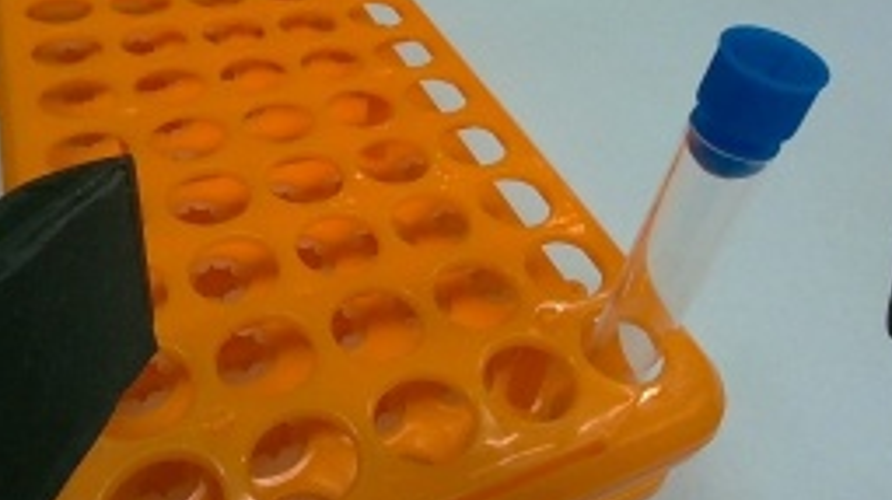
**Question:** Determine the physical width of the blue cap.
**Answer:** 1.5 cm.

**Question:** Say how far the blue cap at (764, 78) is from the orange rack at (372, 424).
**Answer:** 8.7 cm.

